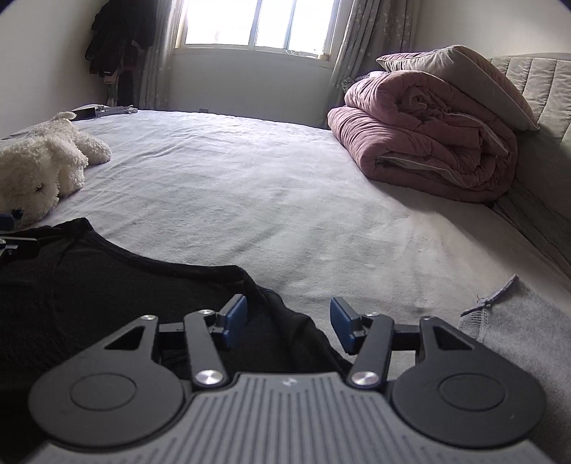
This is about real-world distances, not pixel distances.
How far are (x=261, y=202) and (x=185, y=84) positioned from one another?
2187 millimetres

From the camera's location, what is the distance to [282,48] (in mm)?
1891

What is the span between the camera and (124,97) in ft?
6.02

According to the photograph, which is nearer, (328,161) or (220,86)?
(328,161)

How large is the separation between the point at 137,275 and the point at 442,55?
2.532 ft

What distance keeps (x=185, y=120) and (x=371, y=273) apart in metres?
0.97

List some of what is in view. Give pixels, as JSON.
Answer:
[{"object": "grey garment", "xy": [518, 328]}]

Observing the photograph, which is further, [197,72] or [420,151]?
[197,72]

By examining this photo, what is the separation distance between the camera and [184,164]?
18.79 inches

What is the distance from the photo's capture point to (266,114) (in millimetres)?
2054

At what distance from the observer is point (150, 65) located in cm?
170.3

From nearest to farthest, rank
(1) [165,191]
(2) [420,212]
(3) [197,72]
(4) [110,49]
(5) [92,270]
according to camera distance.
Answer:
1. (5) [92,270]
2. (1) [165,191]
3. (2) [420,212]
4. (4) [110,49]
5. (3) [197,72]

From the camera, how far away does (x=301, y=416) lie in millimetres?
44

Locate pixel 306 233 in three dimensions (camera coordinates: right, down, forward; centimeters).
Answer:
(2.4, -0.5, 32.9)

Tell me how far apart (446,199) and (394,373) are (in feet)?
1.87

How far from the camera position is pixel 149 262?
22.2 centimetres

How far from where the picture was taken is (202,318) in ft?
0.29

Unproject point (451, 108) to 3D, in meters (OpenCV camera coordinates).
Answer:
(0.434, -0.340, 0.545)
